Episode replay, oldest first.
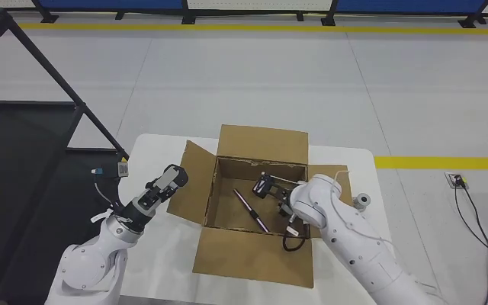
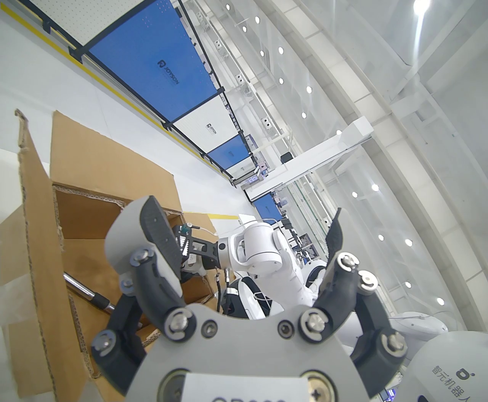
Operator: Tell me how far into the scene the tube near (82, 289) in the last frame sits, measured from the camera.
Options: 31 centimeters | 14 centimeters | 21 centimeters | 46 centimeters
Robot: 31 centimeters
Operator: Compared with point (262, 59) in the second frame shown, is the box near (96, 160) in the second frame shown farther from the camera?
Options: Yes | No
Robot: No
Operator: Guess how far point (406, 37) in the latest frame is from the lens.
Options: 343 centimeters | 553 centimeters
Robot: 343 centimeters
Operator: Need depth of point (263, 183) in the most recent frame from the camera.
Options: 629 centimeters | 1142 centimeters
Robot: 629 centimeters
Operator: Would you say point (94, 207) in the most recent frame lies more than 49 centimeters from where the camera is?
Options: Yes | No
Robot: No
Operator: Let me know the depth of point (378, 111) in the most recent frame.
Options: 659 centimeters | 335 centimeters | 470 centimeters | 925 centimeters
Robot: 470 centimeters
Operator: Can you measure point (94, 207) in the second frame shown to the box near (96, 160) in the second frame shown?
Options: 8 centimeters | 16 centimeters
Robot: 8 centimeters
